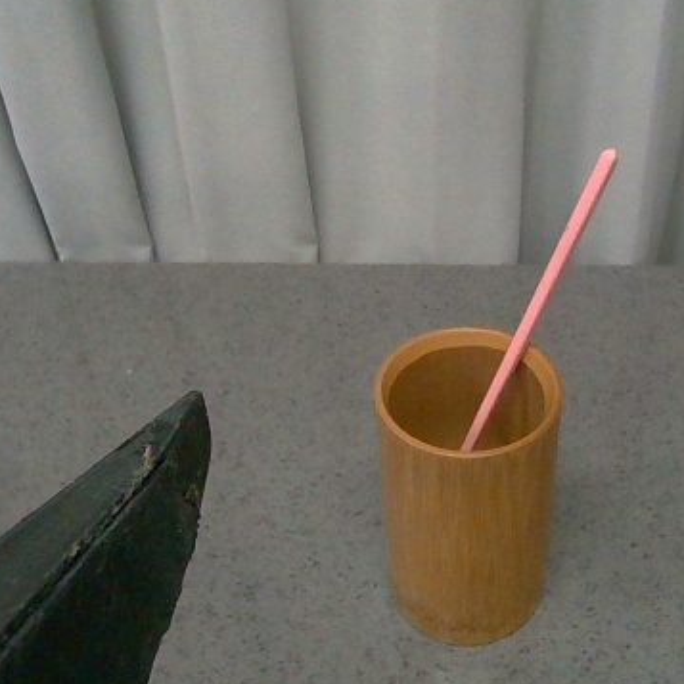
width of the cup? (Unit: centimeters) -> 7.2 centimetres.
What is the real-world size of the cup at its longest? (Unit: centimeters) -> 14.7 centimetres.
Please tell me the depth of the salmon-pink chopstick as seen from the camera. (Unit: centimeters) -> 32.5 centimetres.
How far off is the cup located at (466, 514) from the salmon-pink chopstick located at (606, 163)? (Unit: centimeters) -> 15.7 centimetres.
